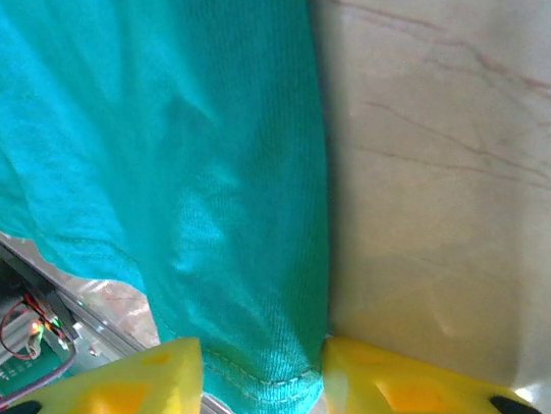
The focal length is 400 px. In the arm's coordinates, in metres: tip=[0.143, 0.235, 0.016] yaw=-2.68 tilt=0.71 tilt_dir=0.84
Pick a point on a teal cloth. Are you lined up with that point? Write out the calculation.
Teal cloth: at (128, 105)
Spot straight below the gripper: (262, 357)
Gap right in the image ≈ -0.038 m
Gap up in the image ≈ 0.050 m
Image right, in the arm's axes = (cos(yaw), sin(yaw)) = (cos(-2.68), sin(-2.68)) = (-0.895, -0.445)
Image up, in the arm's axes = (-sin(yaw), cos(yaw)) = (0.445, -0.895)
Move = gap right * image right + gap up * image up = -0.038 * (-0.895, -0.445) + 0.050 * (0.445, -0.895) = (0.056, -0.028) m
Goal = tip + move = (0.143, 0.235) + (0.056, -0.028) = (0.199, 0.207) m
Distance to move = sqrt(0.056^2 + (-0.028)^2) = 0.063 m
Lined up (within 0.02 m)? 0.063 >= 0.02, so no
